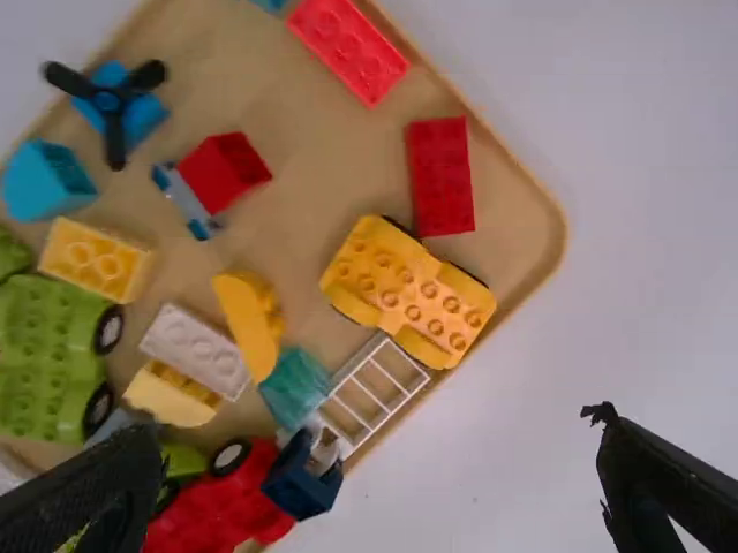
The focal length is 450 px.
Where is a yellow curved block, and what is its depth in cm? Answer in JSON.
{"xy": [249, 323], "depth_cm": 24.5}
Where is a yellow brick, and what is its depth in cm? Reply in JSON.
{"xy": [96, 259], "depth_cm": 24.1}
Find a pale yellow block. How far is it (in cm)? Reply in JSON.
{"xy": [174, 393], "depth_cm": 24.8}
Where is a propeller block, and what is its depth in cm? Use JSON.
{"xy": [120, 103], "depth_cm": 22.8}
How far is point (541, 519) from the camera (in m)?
0.32
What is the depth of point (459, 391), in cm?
29.7
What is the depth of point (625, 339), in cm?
30.0
